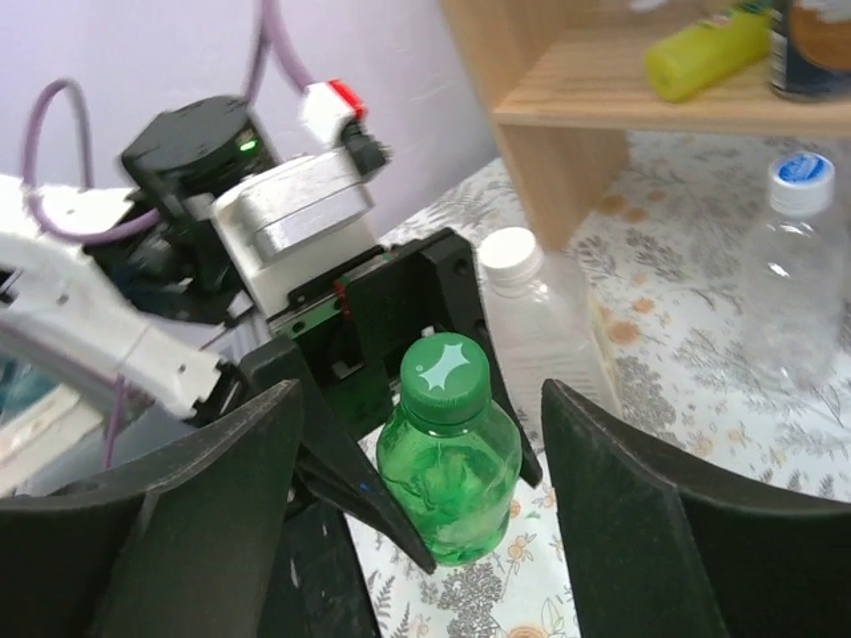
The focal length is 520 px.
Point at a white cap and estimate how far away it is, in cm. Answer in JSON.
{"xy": [802, 178], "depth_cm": 30.1}
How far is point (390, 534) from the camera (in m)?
0.231
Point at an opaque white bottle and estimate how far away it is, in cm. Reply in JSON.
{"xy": [541, 309], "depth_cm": 35.6}
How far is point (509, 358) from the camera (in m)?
0.385
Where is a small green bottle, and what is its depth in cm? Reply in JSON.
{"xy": [447, 452], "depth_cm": 18.8}
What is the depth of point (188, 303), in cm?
30.6
